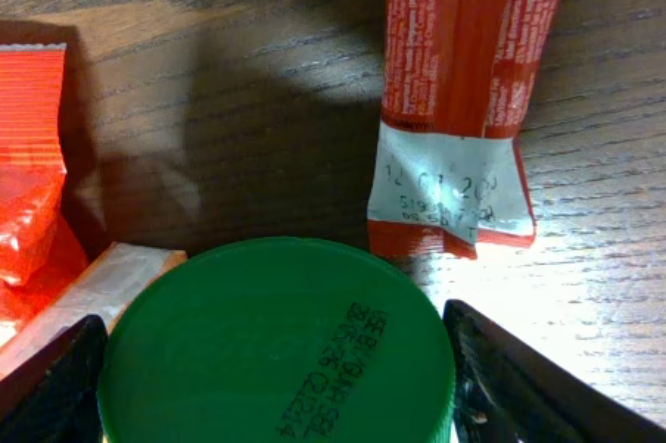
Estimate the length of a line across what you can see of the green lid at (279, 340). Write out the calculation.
Actual size ≈ 6.0 cm
Endpoints: (109, 340), (448, 340)
Size in pixels = 448 - 109 = 339 px
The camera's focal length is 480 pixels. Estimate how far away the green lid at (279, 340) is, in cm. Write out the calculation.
Distance = focal length * actual size / size in pixels = 480 * 6.0 / 339 = 8.5 cm
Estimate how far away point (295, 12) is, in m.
0.094
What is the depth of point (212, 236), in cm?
12.6
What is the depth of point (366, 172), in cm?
10.6
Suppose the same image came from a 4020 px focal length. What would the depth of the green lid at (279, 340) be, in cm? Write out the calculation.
Distance = focal length * actual size / size in pixels = 4020 * 6.0 / 339 = 71.2 cm
